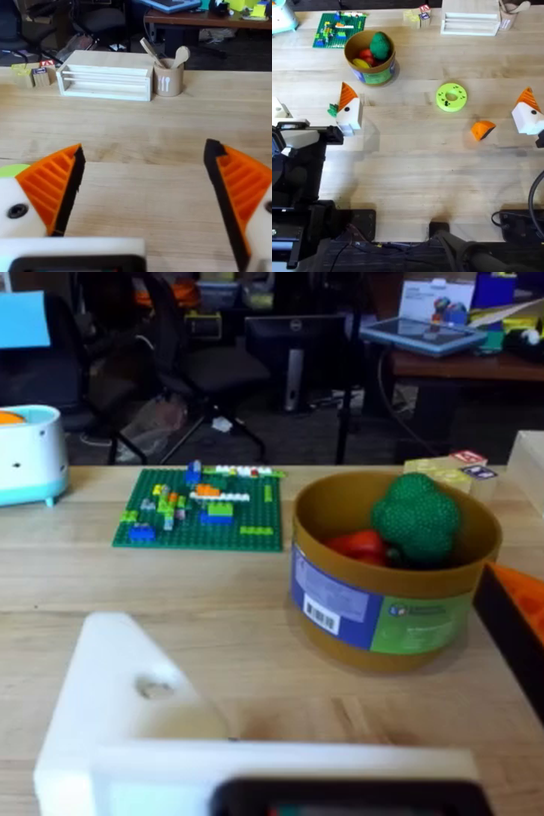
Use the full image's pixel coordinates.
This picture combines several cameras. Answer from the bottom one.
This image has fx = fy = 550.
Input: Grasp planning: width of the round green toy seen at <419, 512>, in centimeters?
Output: I'd estimate 6.5 centimeters.
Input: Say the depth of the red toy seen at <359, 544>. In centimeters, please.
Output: The depth is 41.3 centimeters.
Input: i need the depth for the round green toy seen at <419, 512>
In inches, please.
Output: I'd estimate 15.2 inches.
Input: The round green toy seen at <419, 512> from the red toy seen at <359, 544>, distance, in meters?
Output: Roughly 0.050 meters.
